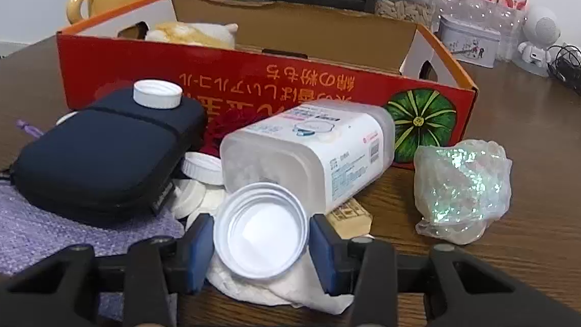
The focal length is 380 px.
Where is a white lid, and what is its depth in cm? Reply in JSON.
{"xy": [261, 237], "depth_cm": 14.6}
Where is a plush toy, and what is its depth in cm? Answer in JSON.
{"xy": [192, 34], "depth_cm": 34.2}
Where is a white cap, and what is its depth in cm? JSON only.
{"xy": [157, 93], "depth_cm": 21.6}
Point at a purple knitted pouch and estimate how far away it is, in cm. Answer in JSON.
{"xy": [57, 235], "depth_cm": 13.1}
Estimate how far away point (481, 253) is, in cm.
19.2
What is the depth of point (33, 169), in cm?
14.2
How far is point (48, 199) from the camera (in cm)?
14.0
